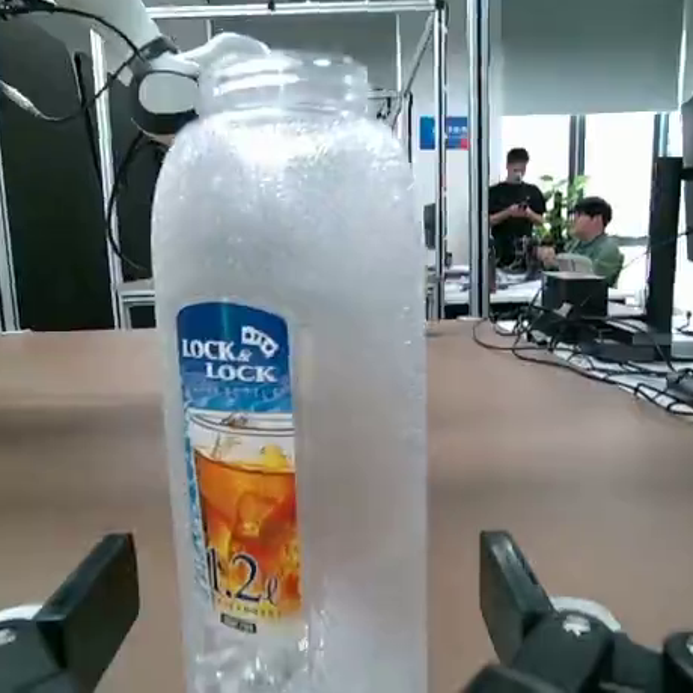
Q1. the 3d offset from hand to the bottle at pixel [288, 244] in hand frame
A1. Looks like 0.7 cm to the left, 7.8 cm up and 1.1 cm forward.

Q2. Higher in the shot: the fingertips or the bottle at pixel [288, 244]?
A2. In the shot, the bottle at pixel [288, 244] appears higher than the fingertips.

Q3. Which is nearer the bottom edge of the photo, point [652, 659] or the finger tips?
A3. Point [652, 659] is nearer the bottom of the photo than the finger tips.

